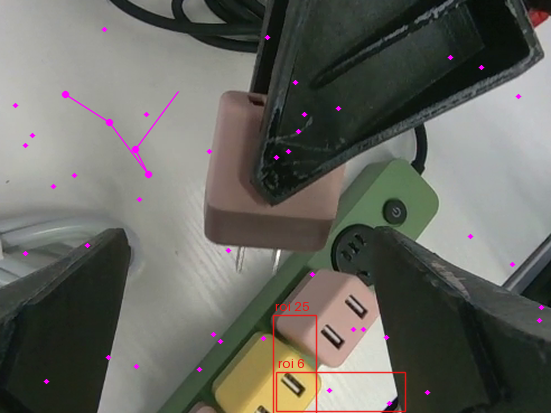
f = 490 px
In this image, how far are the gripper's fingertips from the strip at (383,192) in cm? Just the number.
16.3

